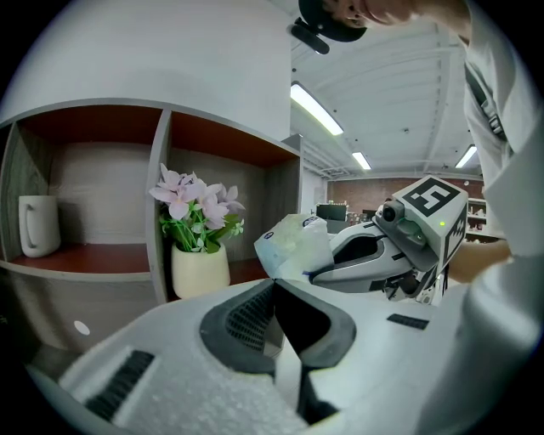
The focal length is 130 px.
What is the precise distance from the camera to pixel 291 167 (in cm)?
27.6

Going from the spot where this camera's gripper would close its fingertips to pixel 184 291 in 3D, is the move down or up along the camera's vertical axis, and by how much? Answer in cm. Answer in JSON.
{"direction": "down", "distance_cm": 6.0}

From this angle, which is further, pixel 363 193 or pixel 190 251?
pixel 363 193

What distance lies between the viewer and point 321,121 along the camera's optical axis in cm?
146.9

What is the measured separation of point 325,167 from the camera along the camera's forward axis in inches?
150.99

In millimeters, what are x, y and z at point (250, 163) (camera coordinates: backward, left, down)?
(-320, 59, -140)

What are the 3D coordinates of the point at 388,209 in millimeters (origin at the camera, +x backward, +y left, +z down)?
(-119, -134, -8)

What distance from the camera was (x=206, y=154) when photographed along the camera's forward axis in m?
0.253

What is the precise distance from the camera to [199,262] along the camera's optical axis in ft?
0.544

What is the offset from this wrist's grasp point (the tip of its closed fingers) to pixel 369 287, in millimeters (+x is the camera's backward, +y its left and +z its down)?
(6, -91, 20)

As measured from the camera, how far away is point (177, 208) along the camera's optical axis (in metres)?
0.126

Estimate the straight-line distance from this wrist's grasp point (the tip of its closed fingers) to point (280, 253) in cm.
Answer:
2.1

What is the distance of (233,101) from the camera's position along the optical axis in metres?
0.265

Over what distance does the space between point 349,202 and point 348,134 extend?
2.410 m

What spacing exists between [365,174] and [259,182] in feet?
15.450

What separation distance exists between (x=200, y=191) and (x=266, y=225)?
227 mm

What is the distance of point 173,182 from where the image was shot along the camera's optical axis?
0.485 feet

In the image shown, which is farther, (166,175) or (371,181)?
(371,181)

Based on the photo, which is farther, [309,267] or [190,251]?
[190,251]

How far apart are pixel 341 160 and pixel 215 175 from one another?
13.357 feet

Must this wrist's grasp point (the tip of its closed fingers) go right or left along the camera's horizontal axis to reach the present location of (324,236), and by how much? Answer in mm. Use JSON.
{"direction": "right", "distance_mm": 43}

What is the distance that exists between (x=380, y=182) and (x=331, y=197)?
1737mm

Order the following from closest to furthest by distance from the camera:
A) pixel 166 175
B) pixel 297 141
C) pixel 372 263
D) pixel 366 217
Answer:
pixel 372 263
pixel 166 175
pixel 297 141
pixel 366 217

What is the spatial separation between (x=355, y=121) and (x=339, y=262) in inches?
110.25

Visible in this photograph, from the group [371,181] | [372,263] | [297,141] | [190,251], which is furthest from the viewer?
[371,181]

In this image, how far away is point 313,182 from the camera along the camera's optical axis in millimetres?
4275

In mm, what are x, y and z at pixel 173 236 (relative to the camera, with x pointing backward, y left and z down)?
(-187, 169, 34)
